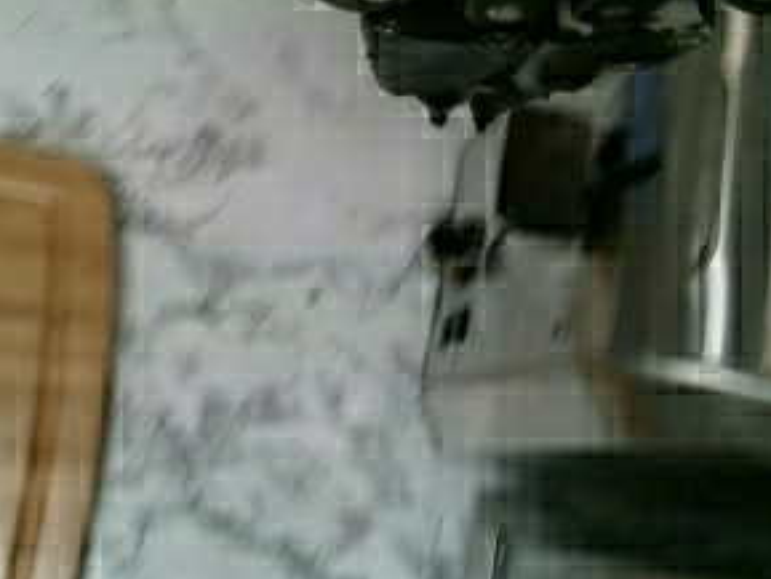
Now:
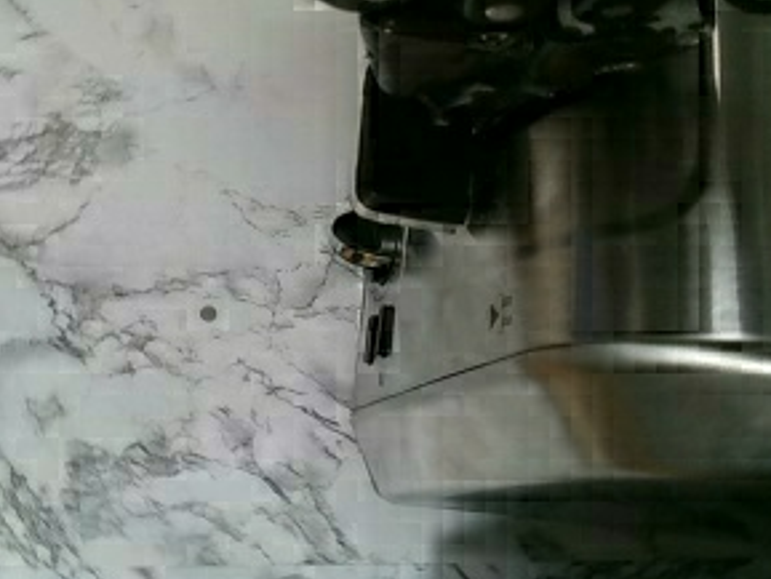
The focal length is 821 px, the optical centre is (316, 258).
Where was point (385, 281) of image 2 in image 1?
[465, 281]
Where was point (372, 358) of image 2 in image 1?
[449, 346]
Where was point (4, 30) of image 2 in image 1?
[169, 52]
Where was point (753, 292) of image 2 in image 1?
[737, 342]
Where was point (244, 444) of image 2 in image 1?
[335, 402]
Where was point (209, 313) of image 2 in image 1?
[316, 294]
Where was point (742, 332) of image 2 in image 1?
[727, 367]
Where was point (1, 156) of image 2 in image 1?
[165, 154]
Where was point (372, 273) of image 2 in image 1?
[455, 273]
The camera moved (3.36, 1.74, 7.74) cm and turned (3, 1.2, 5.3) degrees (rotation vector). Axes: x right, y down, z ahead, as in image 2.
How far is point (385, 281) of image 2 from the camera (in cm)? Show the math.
Same point in image 1: (465, 281)
Lens distortion: small
With the camera's turn undone = (465, 281) rotated by (-3, -1.2, -5.3) degrees = (451, 311)
Disparity in x = 451 - 385 = 66 px
Pixels from centre = 451 - 316 = 135 px
Depth = (focal length * move right - pixels from centre * move ahead) / disparity = (821 * 3.36 - 135 * 7.74) / 66 = (2758.56 - 1044.9) / 66 = 1713.66 / 66 = 26.0 cm
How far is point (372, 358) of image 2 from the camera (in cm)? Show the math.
Same point in image 1: (449, 346)
Lens distortion: small
With the camera's turn undone = (449, 346) rotated by (-3, -1.2, -5.3) degrees = (442, 377)
Disparity in x = 442 - 372 = 70 px
Pixels from centre = 442 - 316 = 126 px
Depth = (focal length * move right - pixels from centre * move ahead) / disparity = (821 * 3.36 - 126 * 7.74) / 70 = (2758.56 - 975.24) / 70 = 1783.32 / 70 = 25.5 cm
